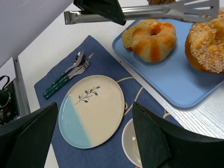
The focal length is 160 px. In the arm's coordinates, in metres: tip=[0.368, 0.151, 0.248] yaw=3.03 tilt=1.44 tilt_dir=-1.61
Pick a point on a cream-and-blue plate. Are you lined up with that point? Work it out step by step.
Cream-and-blue plate: pixel (93, 109)
Going straight down, the gripper lands at: (147, 146)
Error right in the picture ~ -0.131 m
Error up in the picture ~ 0.104 m
Picture right, in the arm's axes = (cos(yaw), sin(yaw)) = (cos(3.03), sin(3.03)) = (-0.994, 0.111)
Picture up, in the arm's axes = (-sin(yaw), cos(yaw)) = (-0.111, -0.994)
Move = error right * picture right + error up * picture up = -0.131 * (-0.994, 0.111) + 0.104 * (-0.111, -0.994) = (0.119, -0.118) m
New position = tip + move = (0.368, 0.151) + (0.119, -0.118) = (0.487, 0.033) m
Distance to move = sqrt(0.119**2 + (-0.118)**2) = 0.168 m
Lined up (within 0.02 m)? 0.168 >= 0.02, so no
